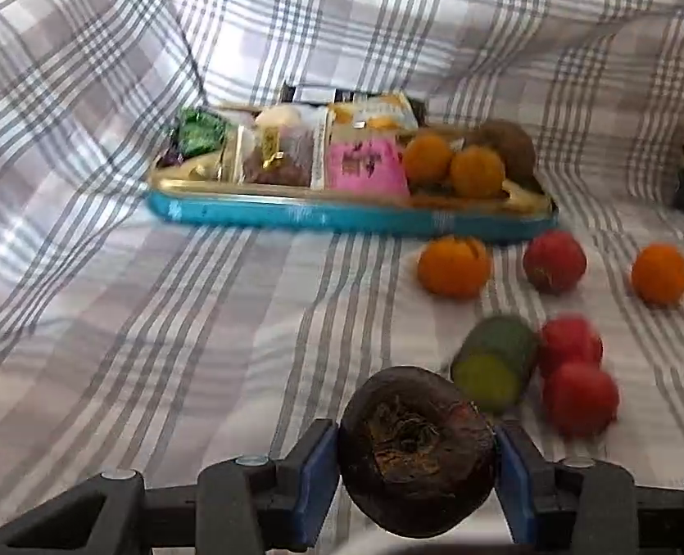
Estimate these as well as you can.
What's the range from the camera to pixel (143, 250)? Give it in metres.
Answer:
It's roughly 0.389 metres from the lens.
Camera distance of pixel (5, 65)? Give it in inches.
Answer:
I'd say 14.1 inches.
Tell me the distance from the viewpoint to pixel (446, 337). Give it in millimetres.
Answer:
The depth is 327 millimetres.
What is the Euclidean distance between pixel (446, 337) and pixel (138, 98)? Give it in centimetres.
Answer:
~35.3 centimetres
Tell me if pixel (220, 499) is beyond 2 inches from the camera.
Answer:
Yes
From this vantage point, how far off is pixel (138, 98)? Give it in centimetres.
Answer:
Depth: 50.4 centimetres.
